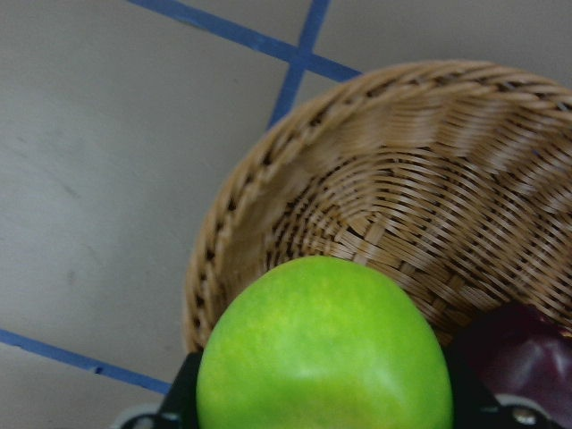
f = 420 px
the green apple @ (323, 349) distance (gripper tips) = 3 centimeters
